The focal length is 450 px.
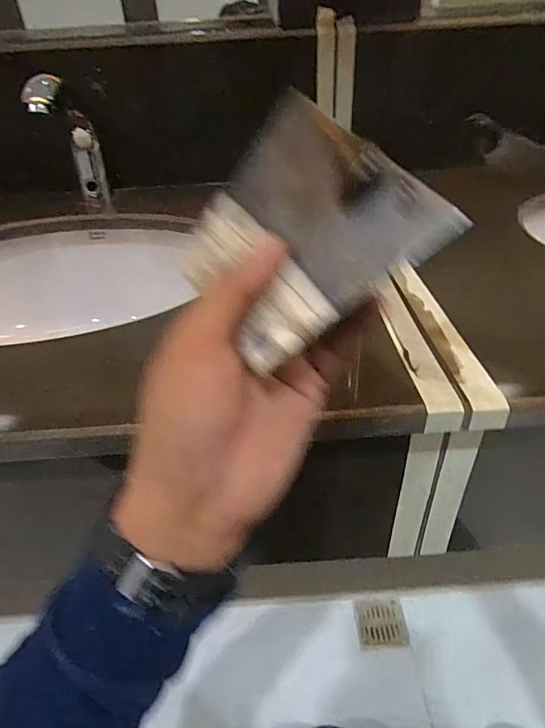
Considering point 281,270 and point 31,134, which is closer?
point 281,270

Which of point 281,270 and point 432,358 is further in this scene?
point 432,358

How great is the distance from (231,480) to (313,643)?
2.939 feet

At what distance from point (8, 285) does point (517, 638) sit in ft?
3.772

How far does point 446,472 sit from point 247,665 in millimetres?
724

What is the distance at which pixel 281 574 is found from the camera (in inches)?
38.99

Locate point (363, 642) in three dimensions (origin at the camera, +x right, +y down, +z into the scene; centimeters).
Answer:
(18.9, 57.5, 93.9)

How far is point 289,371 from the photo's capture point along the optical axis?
0.721 feet

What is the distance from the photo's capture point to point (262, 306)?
0.197 m

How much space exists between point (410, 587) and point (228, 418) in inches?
40.29

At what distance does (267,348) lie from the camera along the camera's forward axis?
0.195 metres

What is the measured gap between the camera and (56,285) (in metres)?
0.758

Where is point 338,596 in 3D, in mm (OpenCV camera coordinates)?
(147, 515, 1008)

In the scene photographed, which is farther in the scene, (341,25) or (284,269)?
(341,25)

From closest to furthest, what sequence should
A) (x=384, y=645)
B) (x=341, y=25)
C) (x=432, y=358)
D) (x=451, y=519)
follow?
(x=432, y=358), (x=451, y=519), (x=341, y=25), (x=384, y=645)

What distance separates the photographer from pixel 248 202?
22.2cm

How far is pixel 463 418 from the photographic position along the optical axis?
0.996ft

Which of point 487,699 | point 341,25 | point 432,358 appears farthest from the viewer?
point 487,699

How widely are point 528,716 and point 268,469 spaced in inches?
37.82

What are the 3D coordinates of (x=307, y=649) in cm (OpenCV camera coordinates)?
(7.1, 57.1, 90.8)

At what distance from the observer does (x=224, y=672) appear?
2.777ft

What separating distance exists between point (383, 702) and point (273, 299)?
958 mm

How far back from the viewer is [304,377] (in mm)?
222
